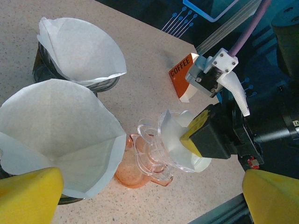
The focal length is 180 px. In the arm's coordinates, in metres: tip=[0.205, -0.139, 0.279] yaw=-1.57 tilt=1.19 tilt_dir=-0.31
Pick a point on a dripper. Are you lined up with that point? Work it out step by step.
Dripper: at (154, 154)
Going straight down, the gripper lands at: (91, 199)
Offset right in the image: about 0.117 m
Offset up in the image: about 0.088 m
Image right, in the arm's axes = (cos(yaw), sin(yaw)) = (cos(-1.57), sin(-1.57)) = (0.001, -1.000)
Image up, in the arm's axes = (-sin(yaw), cos(yaw)) = (1.000, 0.001)
Move = offset right * image right + offset up * image up = 0.117 * (0.001, -1.000) + 0.088 * (1.000, 0.001) = (0.088, -0.117) m
New position = tip + move = (0.205, -0.139) + (0.088, -0.117) = (0.293, -0.256) m
Distance to move = sqrt(0.088^2 + (-0.117)^2) = 0.146 m
Lined up (within 0.02 m)? 0.146 >= 0.02, so no
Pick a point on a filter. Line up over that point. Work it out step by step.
Filter: at (175, 140)
Going straight down, the gripper lands at: (91, 199)
Offset right in the image: about 0.114 m
Offset up in the image: about 0.093 m
Image right, in the arm's axes = (cos(yaw), sin(yaw)) = (cos(-1.57), sin(-1.57)) = (0.001, -1.000)
Image up, in the arm's axes = (-sin(yaw), cos(yaw)) = (1.000, 0.001)
Move = offset right * image right + offset up * image up = 0.114 * (0.001, -1.000) + 0.093 * (1.000, 0.001) = (0.093, -0.114) m
New position = tip + move = (0.205, -0.139) + (0.093, -0.114) = (0.298, -0.253) m
Distance to move = sqrt(0.093^2 + (-0.114)^2) = 0.147 m
Lined up to begin with (within 0.02 m)? 0.147 >= 0.02, so no
